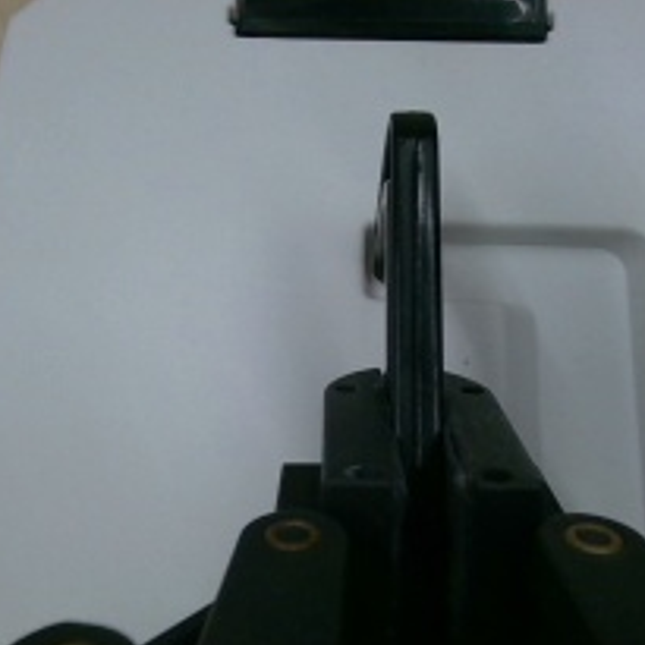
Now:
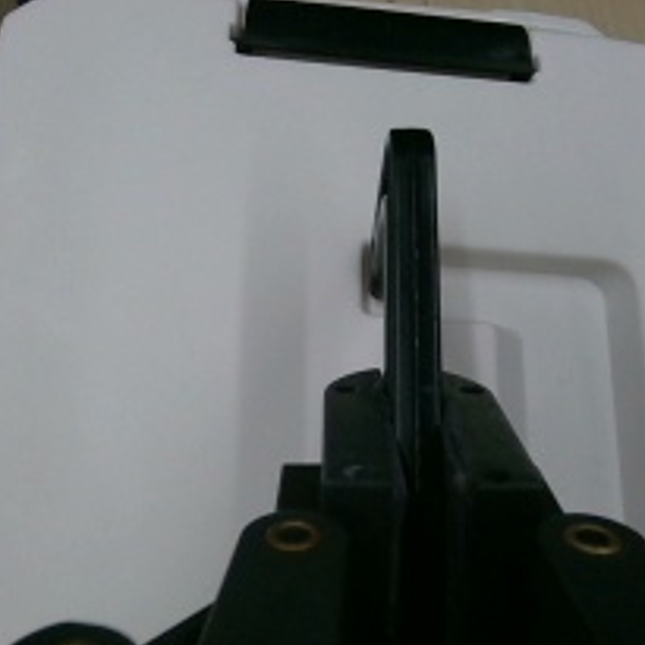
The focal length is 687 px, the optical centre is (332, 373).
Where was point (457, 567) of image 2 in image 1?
on the gripper
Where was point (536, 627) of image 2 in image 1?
on the gripper
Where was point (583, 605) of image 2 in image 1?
on the gripper
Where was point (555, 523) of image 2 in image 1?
on the gripper
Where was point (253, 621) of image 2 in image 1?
on the gripper
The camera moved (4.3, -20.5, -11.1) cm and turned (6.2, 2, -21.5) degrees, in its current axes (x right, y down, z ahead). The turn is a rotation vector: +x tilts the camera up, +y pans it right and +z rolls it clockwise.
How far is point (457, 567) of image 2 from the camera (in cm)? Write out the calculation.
Match in image 1: it moves with the camera, so can't triangulate
Depth: about 7.5 cm
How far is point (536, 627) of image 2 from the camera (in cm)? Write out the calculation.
Match in image 1: it moves with the camera, so can't triangulate
Depth: about 7.0 cm
